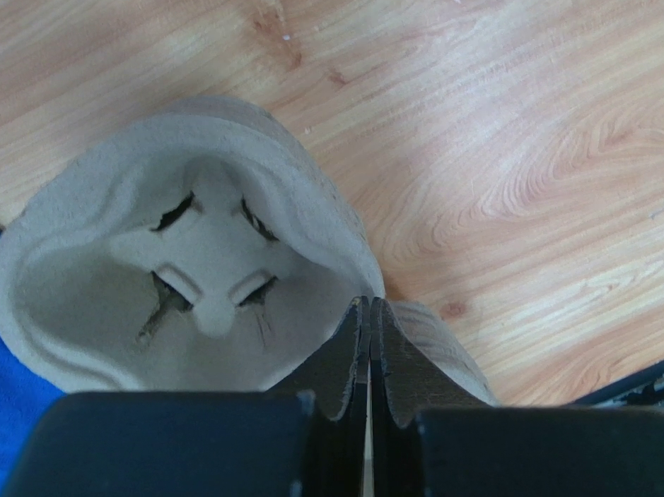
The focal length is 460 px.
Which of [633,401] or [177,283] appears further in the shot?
[633,401]

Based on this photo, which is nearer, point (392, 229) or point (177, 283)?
point (177, 283)

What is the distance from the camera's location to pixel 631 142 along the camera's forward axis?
227 mm

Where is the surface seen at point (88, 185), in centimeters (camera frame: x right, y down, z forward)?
(-6.2, -1.6, 12.4)

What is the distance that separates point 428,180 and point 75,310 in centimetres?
15.9

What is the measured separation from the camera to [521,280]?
25.7 cm

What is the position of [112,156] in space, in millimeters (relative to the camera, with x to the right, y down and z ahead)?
(-55, -23, 121)

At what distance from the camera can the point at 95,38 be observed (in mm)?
191

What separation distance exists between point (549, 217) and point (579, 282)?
0.051m

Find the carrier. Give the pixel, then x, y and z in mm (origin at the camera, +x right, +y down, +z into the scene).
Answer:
(126,260), at (-73, 4, 172)

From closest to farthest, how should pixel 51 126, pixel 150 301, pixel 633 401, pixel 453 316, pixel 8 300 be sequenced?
pixel 8 300, pixel 150 301, pixel 51 126, pixel 453 316, pixel 633 401

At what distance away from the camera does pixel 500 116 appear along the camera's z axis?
0.709 feet

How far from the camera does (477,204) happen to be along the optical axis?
23.5cm

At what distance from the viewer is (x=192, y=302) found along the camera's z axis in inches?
7.23

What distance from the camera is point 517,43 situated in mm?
202

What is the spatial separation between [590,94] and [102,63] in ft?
0.725

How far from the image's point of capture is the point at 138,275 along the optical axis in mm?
176

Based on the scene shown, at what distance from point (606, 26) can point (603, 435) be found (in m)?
0.235
